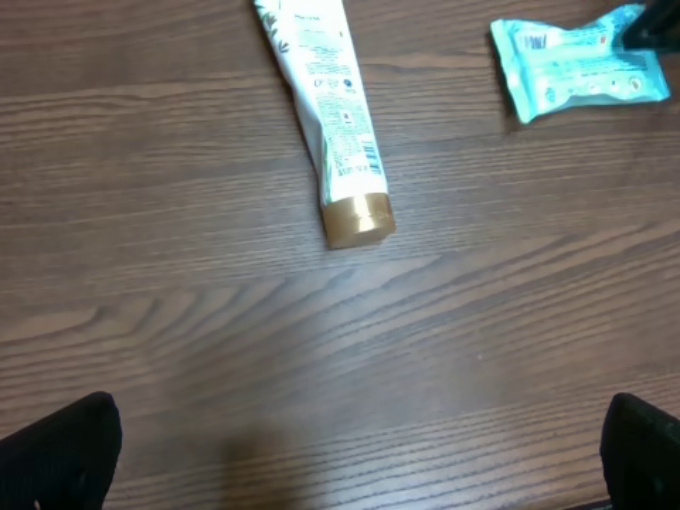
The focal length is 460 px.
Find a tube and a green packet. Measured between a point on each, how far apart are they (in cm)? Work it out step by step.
Tube: pixel (305, 23), depth ≈ 33.1 cm
Green packet: pixel (570, 68), depth ≈ 35.7 cm
Gap in the image plane ≈ 20.5 cm
Depth gap = 35.7 − 33.1 = 2.6 cm
Distance = √(gap in the image plane² + depth gap²) = √(20.5² + 2.6²) = 20.7 cm
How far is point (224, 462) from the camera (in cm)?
32.7
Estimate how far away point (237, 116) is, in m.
0.350
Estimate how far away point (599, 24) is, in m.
0.362
